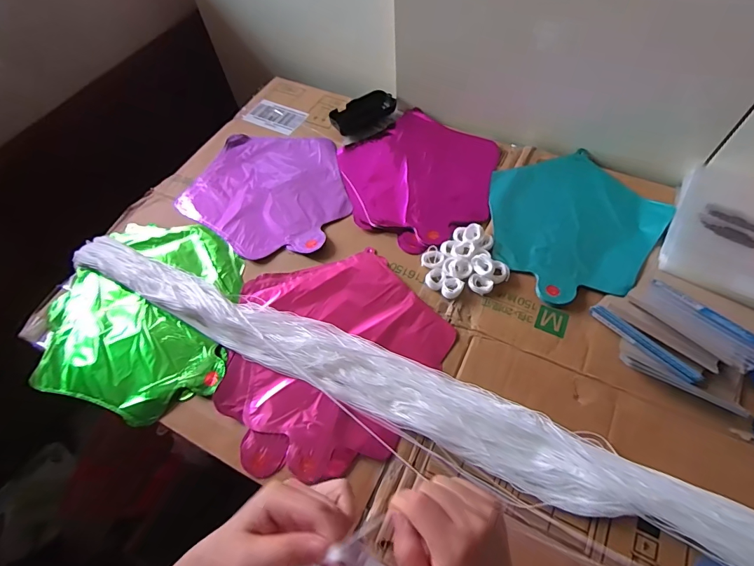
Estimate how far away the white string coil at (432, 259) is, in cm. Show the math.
Edges: (420, 257), (445, 257)
True span ≈ 3.0 cm
Span in the image = 445 − 420 = 25 px
Focal length ≈ 410 px
Distance = focal length × true span ÷ span in the image = 410 × 3.0 ÷ 25 = 49.2 cm
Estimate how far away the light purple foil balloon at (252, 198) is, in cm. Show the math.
Edges: (174, 203), (351, 203)
True span ≈ 26.0 cm
Span in the image = 351 − 174 = 177 px
Distance = focal length × true span ÷ span in the image = 410 × 26.0 ÷ 177 = 60.2 cm
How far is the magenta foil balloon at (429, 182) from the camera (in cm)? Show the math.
Edges: (336, 158), (500, 158)
True span ≈ 24.2 cm
Span in the image = 500 − 336 = 164 px
Distance = focal length × true span ÷ span in the image = 410 × 24.2 ÷ 164 = 60.5 cm
